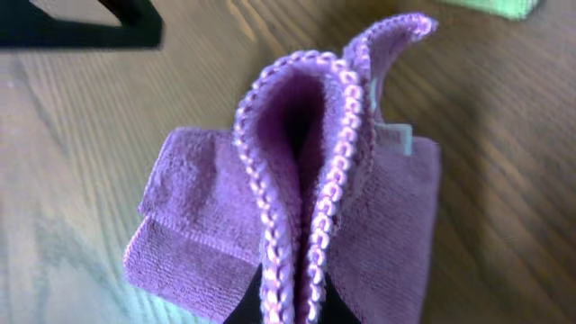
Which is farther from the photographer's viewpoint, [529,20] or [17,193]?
[17,193]

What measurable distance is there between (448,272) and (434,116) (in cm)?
9.7

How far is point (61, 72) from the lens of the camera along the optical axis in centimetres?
29.1

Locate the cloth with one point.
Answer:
[199, 216]

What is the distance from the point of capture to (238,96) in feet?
0.766

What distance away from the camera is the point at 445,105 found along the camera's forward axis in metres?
0.194

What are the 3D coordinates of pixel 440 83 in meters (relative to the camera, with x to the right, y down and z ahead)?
(0.107, -0.054, 0.201)

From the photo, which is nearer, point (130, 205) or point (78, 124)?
point (130, 205)

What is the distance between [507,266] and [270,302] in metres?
0.157

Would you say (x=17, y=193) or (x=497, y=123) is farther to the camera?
(x=17, y=193)

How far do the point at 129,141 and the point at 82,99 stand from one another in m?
0.079

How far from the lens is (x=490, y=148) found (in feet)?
0.587

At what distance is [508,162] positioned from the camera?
0.174 meters

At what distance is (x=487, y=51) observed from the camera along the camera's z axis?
0.660ft

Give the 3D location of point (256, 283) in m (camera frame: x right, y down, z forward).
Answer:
(-0.007, 0.030, 0.071)

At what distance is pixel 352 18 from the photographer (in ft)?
0.775

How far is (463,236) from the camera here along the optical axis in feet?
0.543

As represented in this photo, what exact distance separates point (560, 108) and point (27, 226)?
39.2 cm

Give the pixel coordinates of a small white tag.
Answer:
(396, 139)
